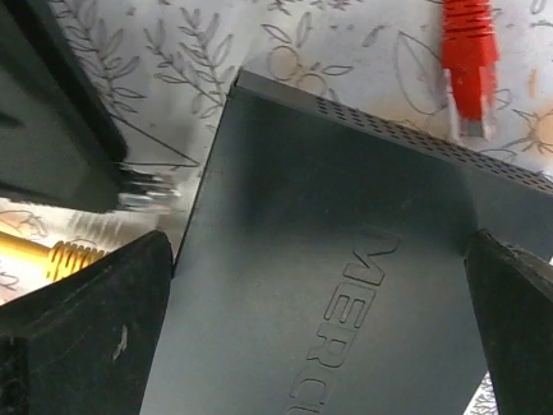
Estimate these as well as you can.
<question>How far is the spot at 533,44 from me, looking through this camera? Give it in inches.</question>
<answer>6.0 in.</answer>
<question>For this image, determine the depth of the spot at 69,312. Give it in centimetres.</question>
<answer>9.5 cm.</answer>
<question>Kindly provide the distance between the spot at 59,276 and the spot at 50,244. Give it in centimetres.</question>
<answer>1.8 cm.</answer>
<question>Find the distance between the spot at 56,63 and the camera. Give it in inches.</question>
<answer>5.1 in.</answer>
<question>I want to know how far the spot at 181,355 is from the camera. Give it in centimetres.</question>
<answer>16.3 cm.</answer>
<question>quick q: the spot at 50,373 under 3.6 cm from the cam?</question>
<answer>No.</answer>
